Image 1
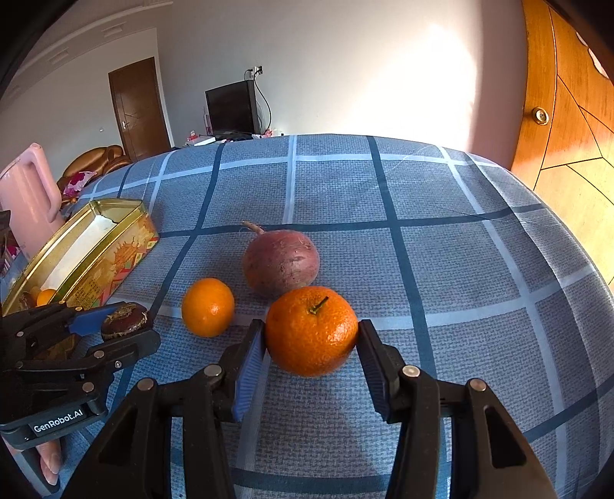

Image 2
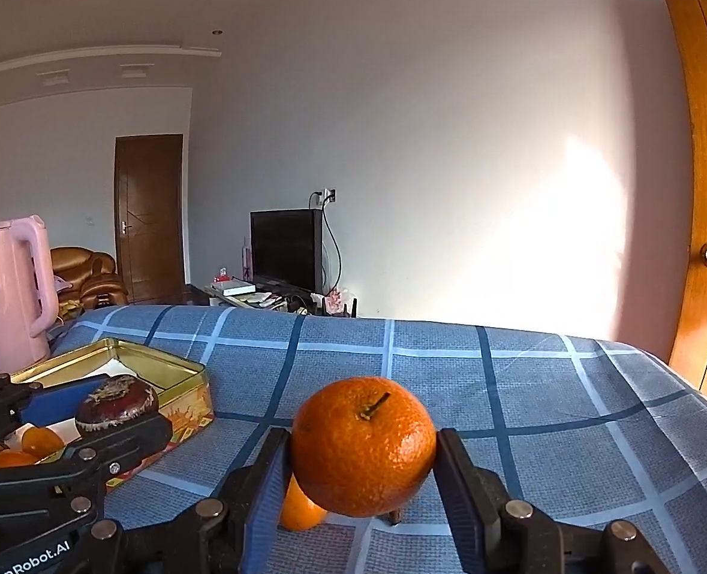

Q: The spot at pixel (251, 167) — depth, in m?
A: Somewhere near 2.709 m.
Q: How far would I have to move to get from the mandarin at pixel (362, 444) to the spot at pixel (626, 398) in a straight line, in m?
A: Roughly 0.311 m.
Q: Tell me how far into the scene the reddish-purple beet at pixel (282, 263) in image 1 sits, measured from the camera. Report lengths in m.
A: Depth: 0.144 m.
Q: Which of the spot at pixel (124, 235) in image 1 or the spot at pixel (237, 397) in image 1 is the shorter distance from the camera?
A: That's the spot at pixel (237, 397) in image 1.
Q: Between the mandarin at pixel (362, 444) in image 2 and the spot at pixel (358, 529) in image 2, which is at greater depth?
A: The spot at pixel (358, 529) in image 2 lies farther out.
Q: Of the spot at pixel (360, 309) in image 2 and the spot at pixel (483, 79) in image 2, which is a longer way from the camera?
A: Probably the spot at pixel (360, 309) in image 2.
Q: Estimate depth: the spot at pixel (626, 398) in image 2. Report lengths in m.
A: 0.265 m, roughly.
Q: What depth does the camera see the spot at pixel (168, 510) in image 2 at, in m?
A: The spot at pixel (168, 510) in image 2 sits about 0.191 m away.
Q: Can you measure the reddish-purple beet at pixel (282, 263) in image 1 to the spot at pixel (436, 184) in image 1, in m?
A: Best guess: 0.208 m.
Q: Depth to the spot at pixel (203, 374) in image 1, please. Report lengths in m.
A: Around 0.070 m.
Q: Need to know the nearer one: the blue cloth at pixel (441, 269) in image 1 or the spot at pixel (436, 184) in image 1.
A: The blue cloth at pixel (441, 269) in image 1, I think.
